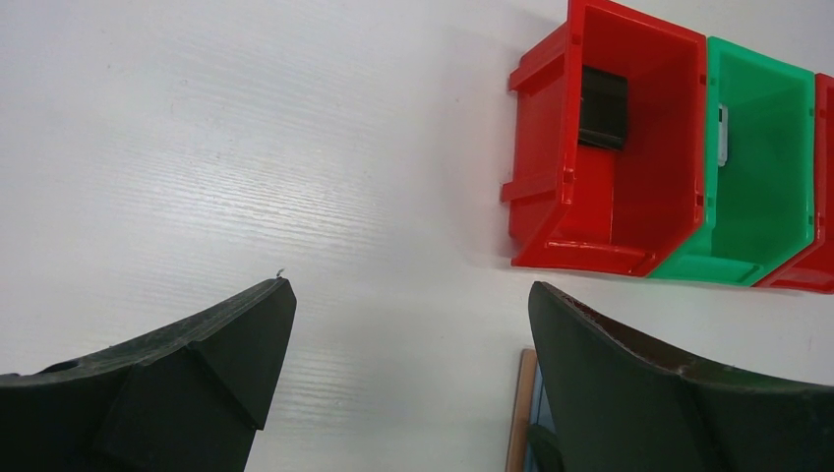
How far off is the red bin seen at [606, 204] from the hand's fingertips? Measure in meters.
About 0.268 meters

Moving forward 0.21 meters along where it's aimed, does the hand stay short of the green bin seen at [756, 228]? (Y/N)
N

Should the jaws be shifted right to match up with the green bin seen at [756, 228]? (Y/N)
Y

